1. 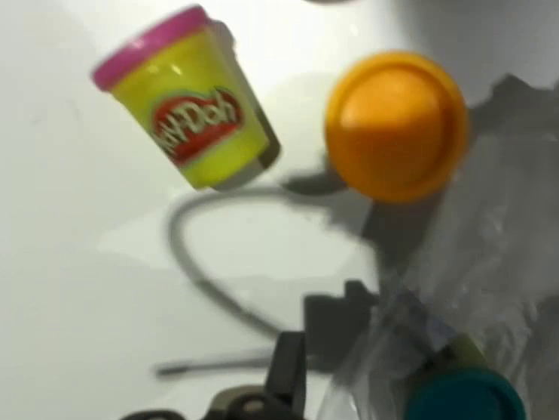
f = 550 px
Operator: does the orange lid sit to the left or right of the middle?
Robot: right
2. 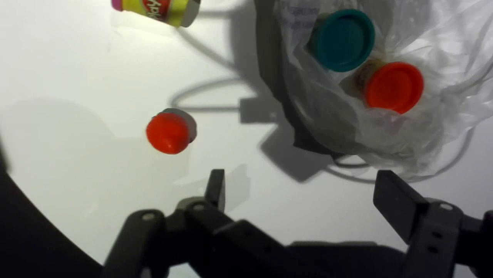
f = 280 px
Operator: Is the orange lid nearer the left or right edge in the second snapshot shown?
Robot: right
